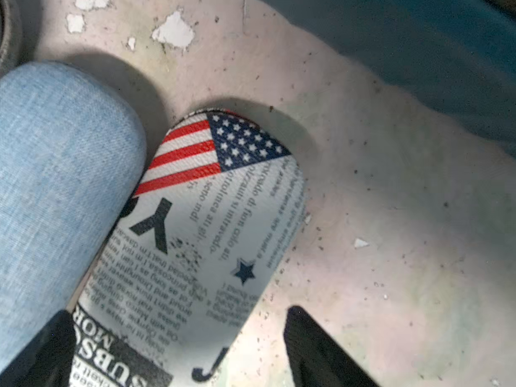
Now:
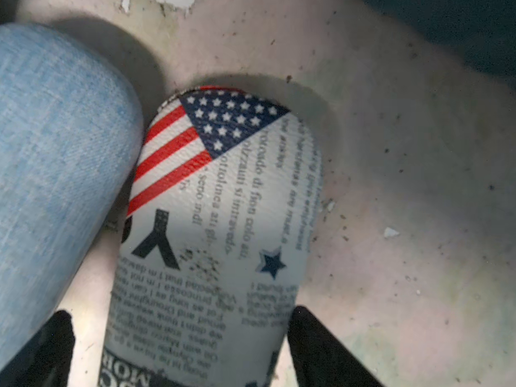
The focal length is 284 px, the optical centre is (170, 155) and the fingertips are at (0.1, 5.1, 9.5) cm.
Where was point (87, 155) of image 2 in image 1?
[99, 174]
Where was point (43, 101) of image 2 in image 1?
[63, 129]
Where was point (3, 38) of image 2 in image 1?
[31, 75]
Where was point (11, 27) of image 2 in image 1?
[37, 65]
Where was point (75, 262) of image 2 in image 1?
[86, 265]
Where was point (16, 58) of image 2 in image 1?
[42, 93]
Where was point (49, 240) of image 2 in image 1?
[65, 247]
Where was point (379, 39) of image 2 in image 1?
[348, 77]
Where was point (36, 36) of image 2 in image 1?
[59, 74]
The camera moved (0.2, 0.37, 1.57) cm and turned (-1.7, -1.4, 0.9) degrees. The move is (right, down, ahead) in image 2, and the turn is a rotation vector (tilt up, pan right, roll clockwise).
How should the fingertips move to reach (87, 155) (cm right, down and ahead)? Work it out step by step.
Match in image 1: (99, 174)
Lens distortion: small
Corrected for the turn = (99, 174) rotated by (1.7, 1.4, -0.9) degrees = (107, 167)
Shift in x = 107 - 87 = 20 px
Pixels from centre = 107 - 170 = -63 px
Depth = (focal length * move right - pixels from centre * move ahead) / shift = (284 * 0.2 - (-63) * 1.57) / 20 = (56.8 - (-98.91)) / 20 = 155.71 / 20 = 7.8 cm
Right of the camera = (x - centre x) * depth / focal length = (87 - 170) * 7.8 / 284 = -2.3 cm
Down from the camera = (y - centre y) * depth / focal length = (155 - 155) * 7.8 / 284 = 0.0 cm
Offset = (right, down, depth) - fingertips = (-2.3, 0.0, 7.8) - (0.1, 5.1, 9.5) = (-2.4, -5.1, -1.7) cm
Between the fingers? no
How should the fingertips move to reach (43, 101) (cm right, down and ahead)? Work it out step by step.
Match in image 1: (63, 129)
Lens distortion: small
Corrected for the turn = (63, 129) rotated by (1.7, 1.4, -0.9) degrees = (70, 122)
Shift in x = 70 - 43 = 27 px
Pixels from centre = 70 - 170 = -100 px
Depth = (focal length * move right - pixels from centre * move ahead) / shift = (284 * 0.2 - (-100) * 1.57) / 27 = (56.8 - (-157)) / 27 = 213.8 / 27 = 7.9 cm
Right of the camera = (x - centre x) * depth / focal length = (43 - 170) * 7.9 / 284 = -3.5 cm
Down from the camera = (y - centre y) * depth / focal length = (101 - 155) * 7.9 / 284 = -1.5 cm
Offset = (right, down, depth) - fingertips = (-3.5, -1.5, 7.9) - (0.1, 5.1, 9.5) = (-3.6, -6.6, -1.6) cm
Between the fingers? no
